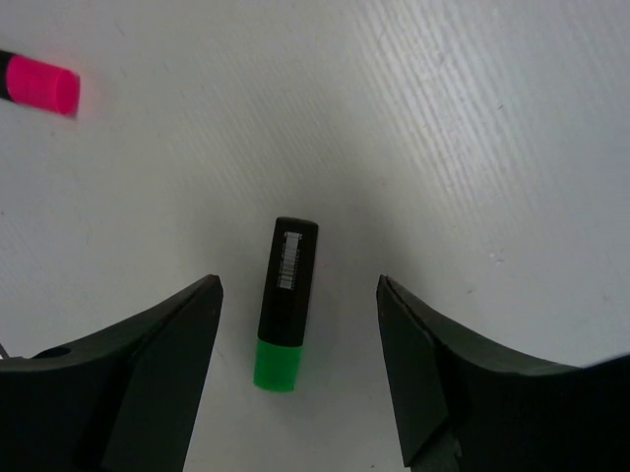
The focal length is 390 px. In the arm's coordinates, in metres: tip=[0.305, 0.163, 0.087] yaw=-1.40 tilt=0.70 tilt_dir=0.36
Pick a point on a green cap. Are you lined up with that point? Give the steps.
Green cap: at (277, 361)
Going straight down, the gripper lands at: (325, 245)
Gap right in the image ~ -0.026 m
Gap up in the image ~ -0.069 m
Image right, in the arm's axes = (cos(yaw), sin(yaw)) = (cos(-1.40), sin(-1.40)) = (0.170, -0.985)
Image up, in the arm's axes = (-sin(yaw), cos(yaw)) = (0.985, 0.170)
Move = gap right * image right + gap up * image up = -0.026 * (0.170, -0.985) + (-0.069) * (0.985, 0.170) = (-0.072, 0.014) m
Target = tip + move = (0.305, 0.163) + (-0.072, 0.014) = (0.233, 0.177) m
Distance to move = sqrt((-0.072)**2 + 0.014**2) = 0.073 m
Lined up (within 0.02 m)? 0.073 >= 0.02, so no
